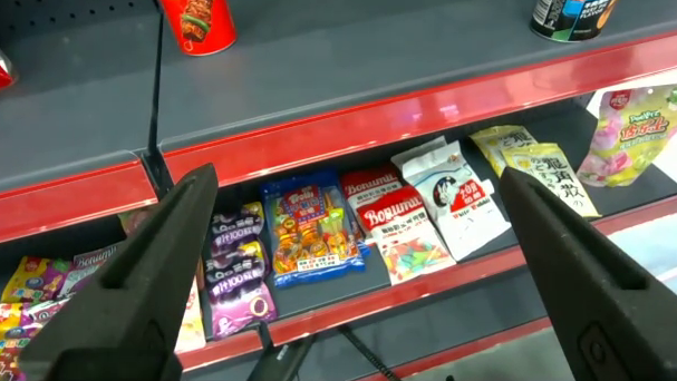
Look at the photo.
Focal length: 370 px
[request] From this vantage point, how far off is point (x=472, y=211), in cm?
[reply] 67.4 centimeters
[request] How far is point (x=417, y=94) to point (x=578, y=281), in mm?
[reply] 258 millimeters
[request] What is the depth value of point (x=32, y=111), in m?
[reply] 0.350 meters
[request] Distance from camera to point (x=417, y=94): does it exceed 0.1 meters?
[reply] yes
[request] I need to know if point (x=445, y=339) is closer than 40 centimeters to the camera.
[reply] no
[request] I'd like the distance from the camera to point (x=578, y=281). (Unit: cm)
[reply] 8.7 centimeters
